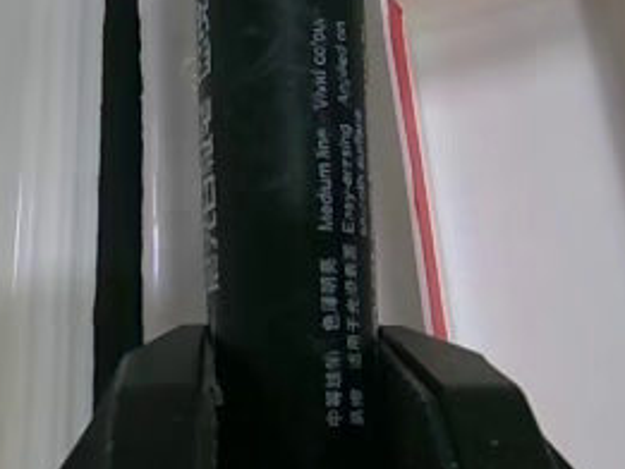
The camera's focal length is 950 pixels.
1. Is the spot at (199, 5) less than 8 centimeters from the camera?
no
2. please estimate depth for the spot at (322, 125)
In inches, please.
The depth is 4 inches.
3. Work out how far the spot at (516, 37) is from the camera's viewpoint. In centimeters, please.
Approximately 14 centimeters.
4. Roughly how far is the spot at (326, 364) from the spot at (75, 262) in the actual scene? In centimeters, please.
About 6 centimeters apart.
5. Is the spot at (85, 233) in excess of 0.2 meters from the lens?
no
